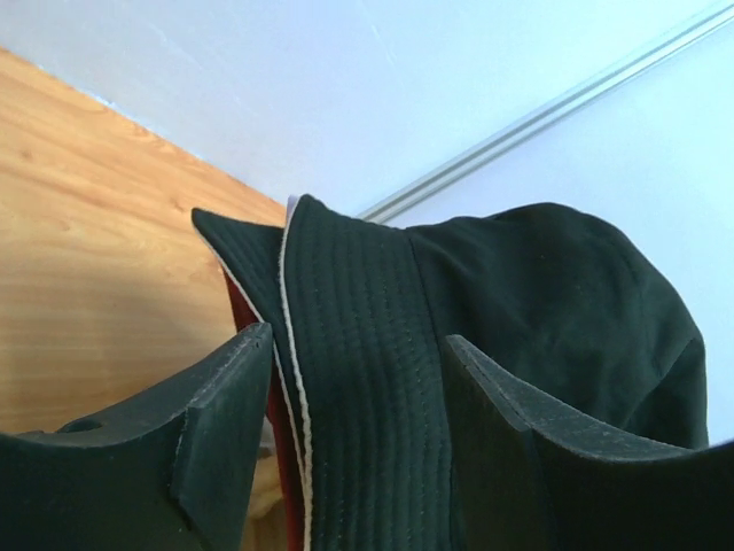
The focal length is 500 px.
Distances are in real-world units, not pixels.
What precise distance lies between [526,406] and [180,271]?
369 mm

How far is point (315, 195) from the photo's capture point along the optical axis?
75.8 centimetres

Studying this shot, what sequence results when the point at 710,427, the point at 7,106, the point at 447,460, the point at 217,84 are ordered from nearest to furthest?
the point at 447,460
the point at 7,106
the point at 217,84
the point at 710,427

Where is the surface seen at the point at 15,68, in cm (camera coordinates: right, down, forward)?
(-25.2, -14.8, 34.8)

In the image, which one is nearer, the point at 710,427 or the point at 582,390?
the point at 582,390

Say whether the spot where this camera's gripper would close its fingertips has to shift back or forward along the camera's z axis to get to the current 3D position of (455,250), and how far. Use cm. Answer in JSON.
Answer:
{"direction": "forward", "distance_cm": 5.2}

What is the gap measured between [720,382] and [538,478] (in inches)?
32.03

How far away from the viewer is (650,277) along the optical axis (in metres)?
0.195

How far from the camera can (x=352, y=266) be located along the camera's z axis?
179mm

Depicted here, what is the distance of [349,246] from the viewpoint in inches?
7.26

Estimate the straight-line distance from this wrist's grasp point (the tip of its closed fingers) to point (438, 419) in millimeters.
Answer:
41

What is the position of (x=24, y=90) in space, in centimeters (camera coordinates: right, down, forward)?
(-24.3, -13.1, 34.4)

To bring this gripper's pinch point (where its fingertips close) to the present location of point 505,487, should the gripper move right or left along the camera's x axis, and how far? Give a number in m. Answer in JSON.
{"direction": "right", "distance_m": 0.027}

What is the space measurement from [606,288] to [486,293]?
46 mm

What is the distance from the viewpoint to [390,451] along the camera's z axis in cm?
15.5

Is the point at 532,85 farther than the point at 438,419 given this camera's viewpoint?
Yes

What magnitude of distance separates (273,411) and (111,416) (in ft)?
0.251

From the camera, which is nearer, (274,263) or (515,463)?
(515,463)

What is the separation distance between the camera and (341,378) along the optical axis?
156 millimetres

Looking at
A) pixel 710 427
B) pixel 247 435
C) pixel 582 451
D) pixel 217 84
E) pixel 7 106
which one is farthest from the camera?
pixel 710 427

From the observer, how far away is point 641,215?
0.772m

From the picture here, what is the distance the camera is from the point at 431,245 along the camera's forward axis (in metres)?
0.198

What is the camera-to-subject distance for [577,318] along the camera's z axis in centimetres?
18.2

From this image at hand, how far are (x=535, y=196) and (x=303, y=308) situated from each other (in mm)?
742

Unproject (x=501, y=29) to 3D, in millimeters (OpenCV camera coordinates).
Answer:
(160, -292, 589)

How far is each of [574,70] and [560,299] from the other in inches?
27.61

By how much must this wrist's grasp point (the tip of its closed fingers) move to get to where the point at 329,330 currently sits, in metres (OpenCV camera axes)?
(-0.009, -0.002, 0.013)
